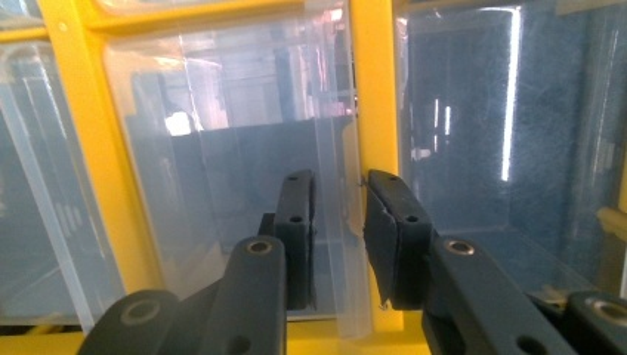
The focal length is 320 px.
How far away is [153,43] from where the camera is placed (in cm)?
9.2

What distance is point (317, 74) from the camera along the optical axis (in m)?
0.084

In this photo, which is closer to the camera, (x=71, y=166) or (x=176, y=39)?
(x=176, y=39)

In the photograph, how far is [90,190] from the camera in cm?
11.3

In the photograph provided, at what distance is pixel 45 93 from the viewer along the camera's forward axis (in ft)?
0.339

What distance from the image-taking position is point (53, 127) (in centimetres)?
10.6

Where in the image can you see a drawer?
(244, 169)

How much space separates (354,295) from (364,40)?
3.05 inches

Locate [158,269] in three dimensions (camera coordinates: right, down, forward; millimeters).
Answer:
(-53, 32, 109)

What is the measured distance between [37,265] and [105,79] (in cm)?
8.8

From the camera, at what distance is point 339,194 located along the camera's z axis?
91 mm

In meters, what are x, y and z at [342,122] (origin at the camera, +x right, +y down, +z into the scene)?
(0.008, -0.015, 0.088)

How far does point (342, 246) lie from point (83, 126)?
0.307 ft

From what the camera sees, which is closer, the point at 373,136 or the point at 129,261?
the point at 373,136

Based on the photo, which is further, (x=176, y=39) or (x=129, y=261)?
(x=129, y=261)

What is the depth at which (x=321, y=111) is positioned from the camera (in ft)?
0.282

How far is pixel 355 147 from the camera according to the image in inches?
3.49

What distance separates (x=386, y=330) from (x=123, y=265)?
9.5cm
